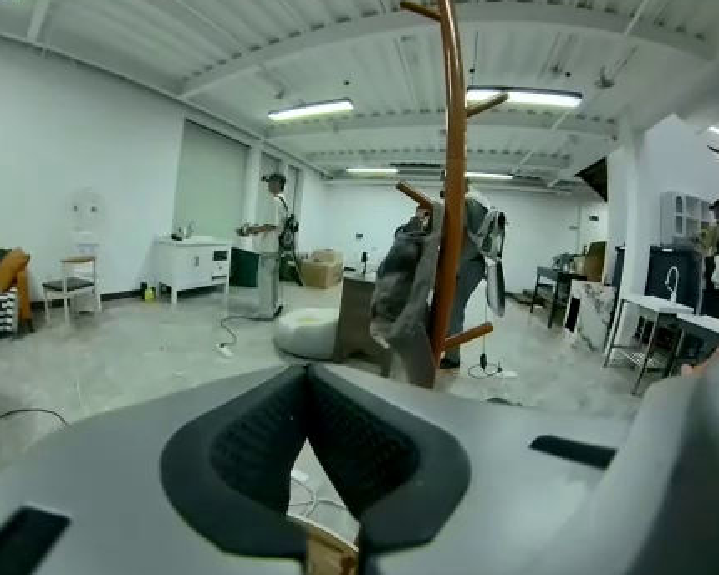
Depth-wise, the point at (413, 159) exceeds the rack at (455, 154) by 5.37 meters.
Straight-line distance, the rack at (455, 154) to the point at (318, 72): 3.52 meters.
The camera sees the point at (400, 216) at a depth of 6.56 meters.
